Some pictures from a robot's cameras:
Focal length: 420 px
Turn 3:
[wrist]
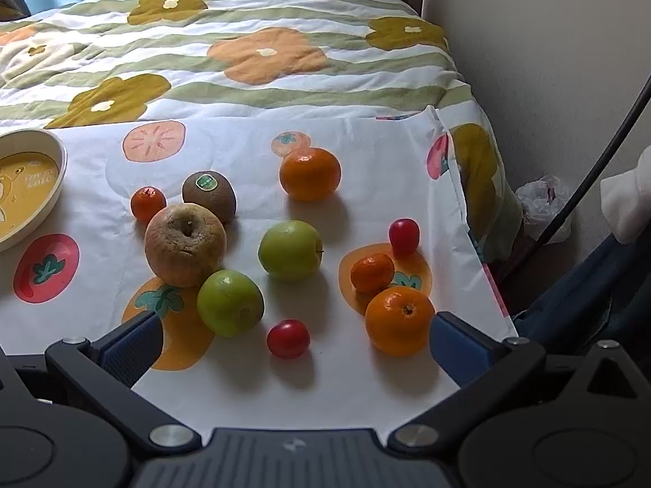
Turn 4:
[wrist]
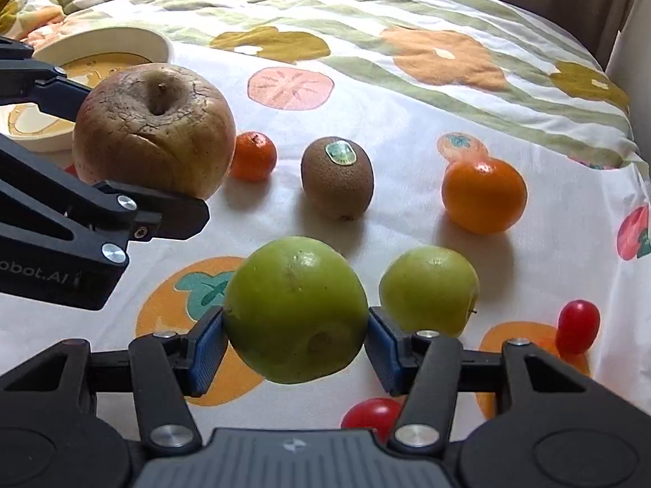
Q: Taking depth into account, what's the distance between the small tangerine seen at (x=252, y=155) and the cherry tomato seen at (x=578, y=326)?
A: 249mm
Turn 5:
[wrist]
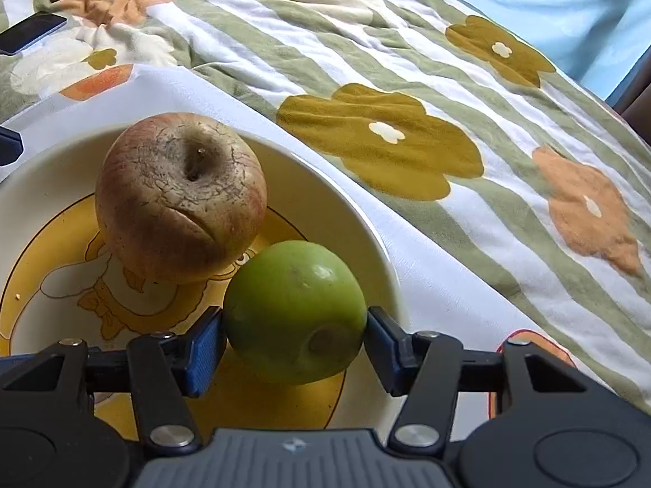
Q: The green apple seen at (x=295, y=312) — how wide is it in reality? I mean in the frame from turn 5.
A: I'd estimate 44mm.
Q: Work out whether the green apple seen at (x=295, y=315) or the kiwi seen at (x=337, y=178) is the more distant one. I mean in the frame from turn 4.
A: The kiwi is further away.
